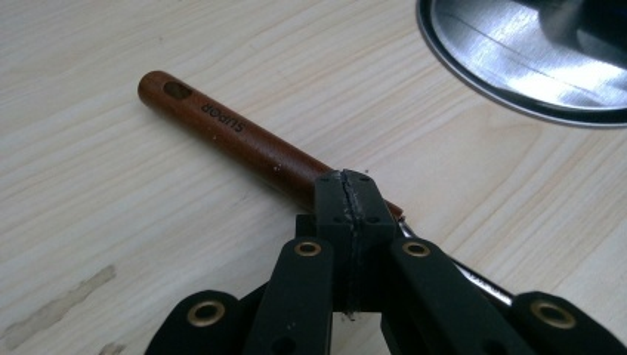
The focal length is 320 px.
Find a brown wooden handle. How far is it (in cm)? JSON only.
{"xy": [289, 169], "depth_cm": 10.4}
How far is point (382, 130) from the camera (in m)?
0.148
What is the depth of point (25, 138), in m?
0.146
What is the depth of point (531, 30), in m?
0.171
